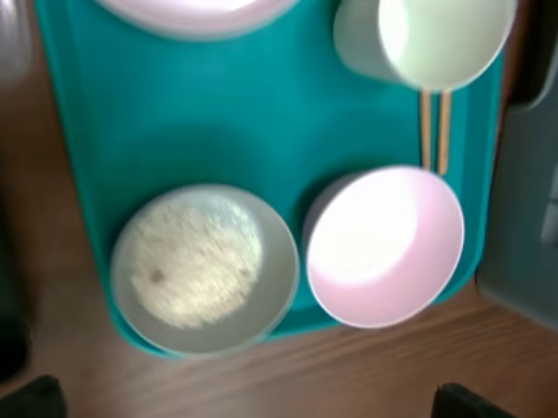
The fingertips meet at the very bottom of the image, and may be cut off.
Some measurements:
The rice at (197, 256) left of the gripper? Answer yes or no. yes
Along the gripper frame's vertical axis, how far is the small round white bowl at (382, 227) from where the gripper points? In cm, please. 6.7 centimetres down
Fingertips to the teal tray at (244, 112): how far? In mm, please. 239 millimetres
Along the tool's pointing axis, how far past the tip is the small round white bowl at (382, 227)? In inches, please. 9.6 inches
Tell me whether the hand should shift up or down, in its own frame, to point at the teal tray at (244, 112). up
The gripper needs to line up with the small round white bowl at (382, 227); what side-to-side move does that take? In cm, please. 10.2 centimetres right
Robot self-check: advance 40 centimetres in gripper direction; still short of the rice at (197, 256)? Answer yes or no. no
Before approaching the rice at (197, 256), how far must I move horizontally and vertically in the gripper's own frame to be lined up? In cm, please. 3.8 centimetres left; 7.1 centimetres down
